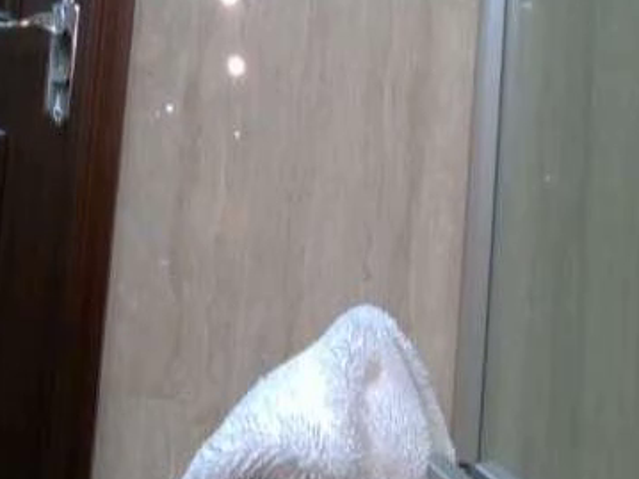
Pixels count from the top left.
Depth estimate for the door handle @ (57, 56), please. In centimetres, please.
88.2cm.
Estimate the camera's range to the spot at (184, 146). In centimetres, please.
81.6cm.
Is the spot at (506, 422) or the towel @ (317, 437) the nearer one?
The towel @ (317, 437).
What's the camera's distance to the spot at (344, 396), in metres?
0.164m.
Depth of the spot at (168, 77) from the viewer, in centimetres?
81.9cm.
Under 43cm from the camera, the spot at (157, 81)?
Nope.
